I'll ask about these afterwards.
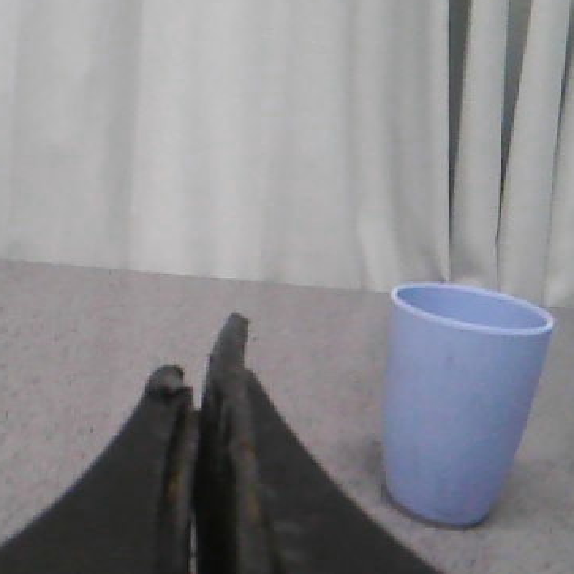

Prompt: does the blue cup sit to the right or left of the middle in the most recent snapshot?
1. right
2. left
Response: 1.

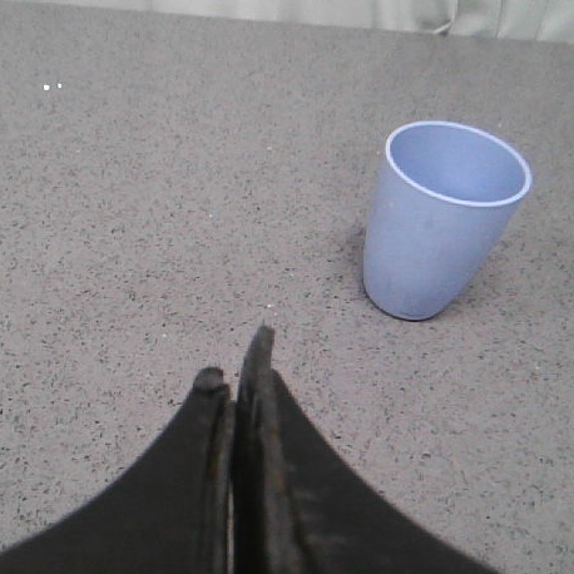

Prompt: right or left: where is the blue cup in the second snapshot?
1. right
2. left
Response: 1.

